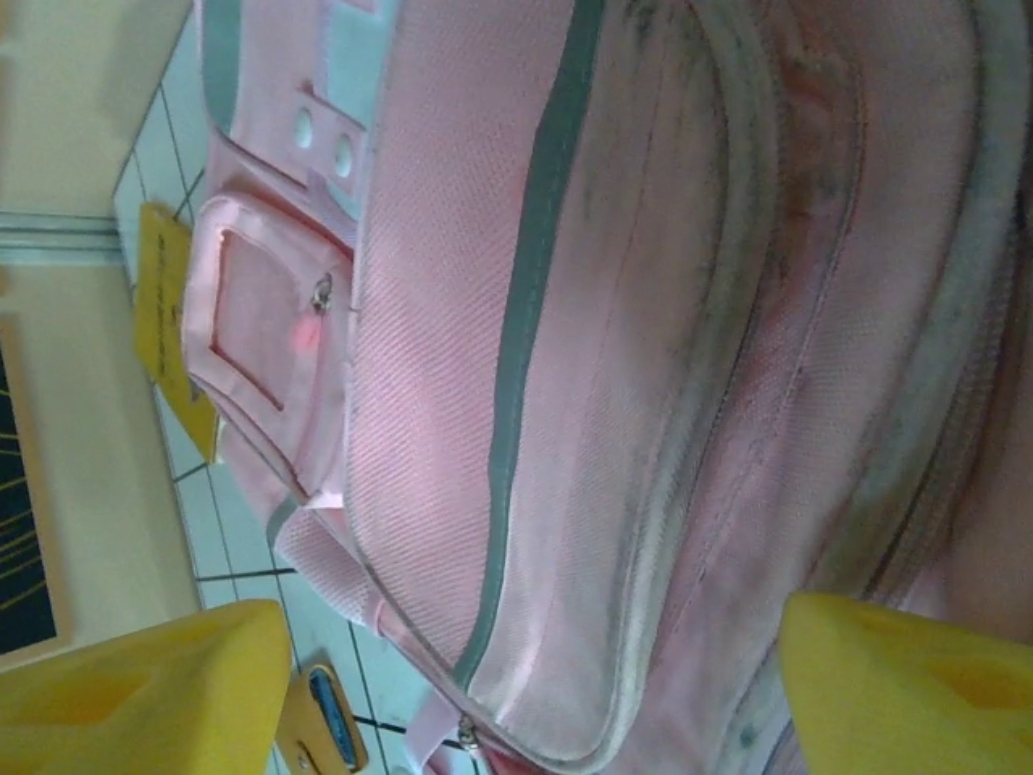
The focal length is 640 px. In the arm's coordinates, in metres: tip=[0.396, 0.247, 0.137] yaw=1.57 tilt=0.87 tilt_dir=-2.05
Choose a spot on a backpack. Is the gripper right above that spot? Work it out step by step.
Backpack: at (646, 323)
Going straight down, the gripper lands at: (709, 545)
Error right in the picture ~ -0.002 m
Error up in the picture ~ 0.044 m
Picture right, in the arm's axes = (cos(yaw), sin(yaw)) = (cos(1.57), sin(1.57)) = (0.001, 1.000)
Picture up, in the arm's axes = (-sin(yaw), cos(yaw)) = (-1.000, 0.001)
Move = error right * picture right + error up * picture up = -0.002 * (0.001, 1.000) + 0.044 * (-1.000, 0.001) = (-0.044, -0.002) m
Target = tip + move = (0.396, 0.247) + (-0.044, -0.002) = (0.352, 0.245) m
Length of the move = sqrt((-0.044)**2 + (-0.002)**2) = 0.044 m
Lined up (within 0.02 m)? 0.044 >= 0.02, so no
